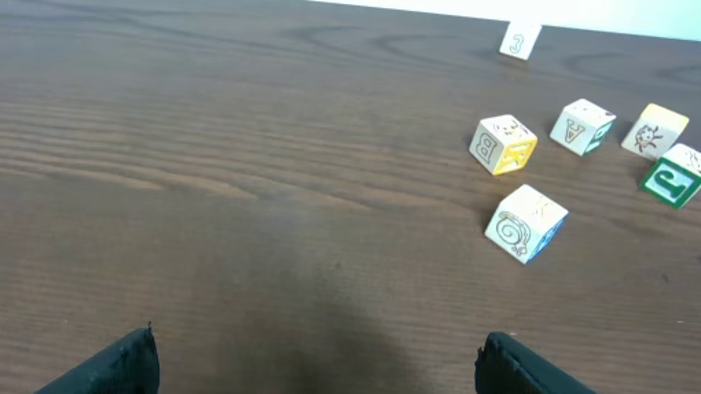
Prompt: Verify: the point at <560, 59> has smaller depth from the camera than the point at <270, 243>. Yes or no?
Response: No.

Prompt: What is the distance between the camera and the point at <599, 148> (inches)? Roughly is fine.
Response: 15 inches.

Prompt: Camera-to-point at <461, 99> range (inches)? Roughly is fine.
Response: 16 inches.

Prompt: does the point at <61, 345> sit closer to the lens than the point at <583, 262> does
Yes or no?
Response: Yes.

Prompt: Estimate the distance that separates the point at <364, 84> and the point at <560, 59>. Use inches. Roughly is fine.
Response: 9 inches.

